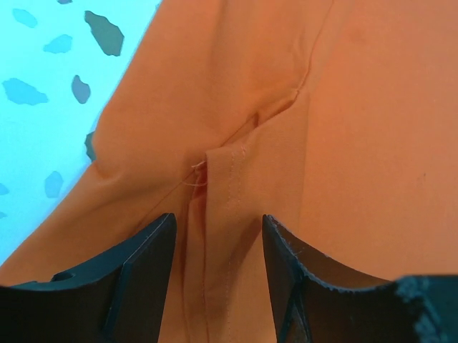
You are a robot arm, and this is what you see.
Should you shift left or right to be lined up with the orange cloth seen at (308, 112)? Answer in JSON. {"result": "right"}
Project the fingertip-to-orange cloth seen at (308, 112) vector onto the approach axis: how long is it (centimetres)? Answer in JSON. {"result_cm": 6.2}
